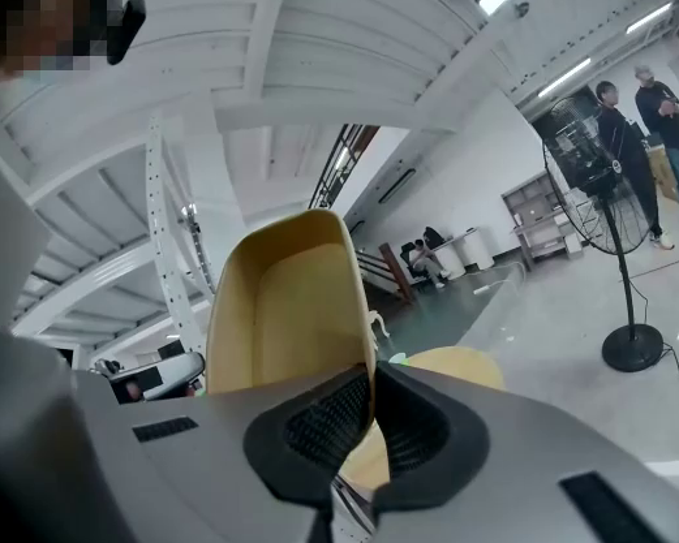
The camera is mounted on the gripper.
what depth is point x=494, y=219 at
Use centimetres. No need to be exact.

305 centimetres

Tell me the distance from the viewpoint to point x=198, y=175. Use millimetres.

998 millimetres

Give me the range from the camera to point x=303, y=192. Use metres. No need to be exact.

8.31 metres

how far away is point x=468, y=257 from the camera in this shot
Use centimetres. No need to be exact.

388 centimetres

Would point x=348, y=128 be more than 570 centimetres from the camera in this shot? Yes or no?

No

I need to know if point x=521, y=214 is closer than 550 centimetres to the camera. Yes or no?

Yes

